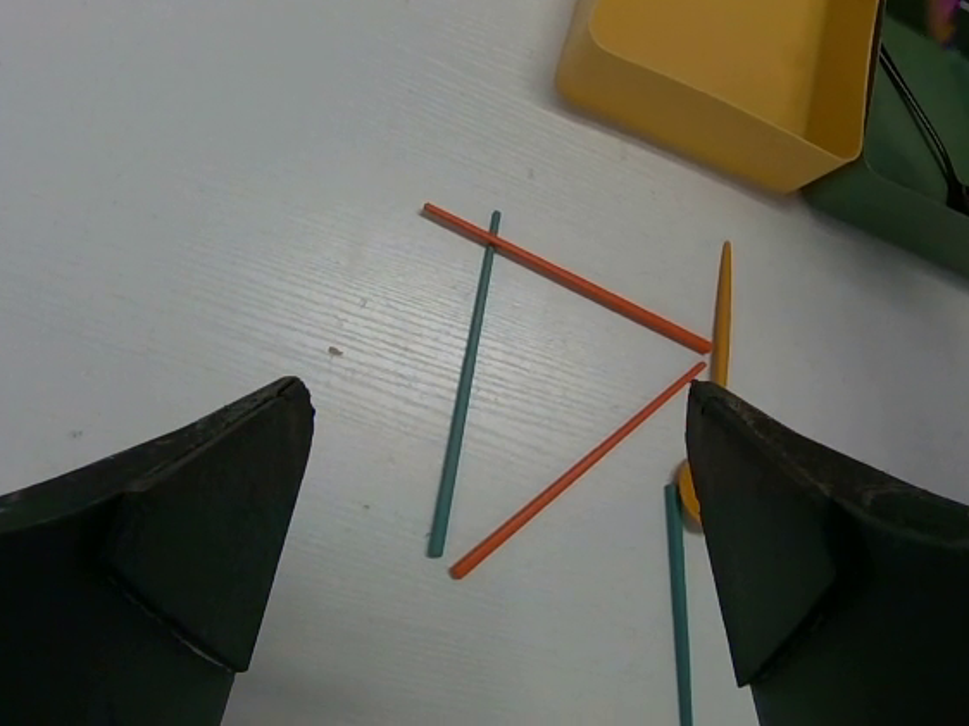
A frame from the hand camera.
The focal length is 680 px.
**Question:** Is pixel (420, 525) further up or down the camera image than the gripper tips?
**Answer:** down

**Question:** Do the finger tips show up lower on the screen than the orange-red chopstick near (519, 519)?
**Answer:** no

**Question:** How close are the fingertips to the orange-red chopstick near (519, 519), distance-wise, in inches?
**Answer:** about 8.7 inches

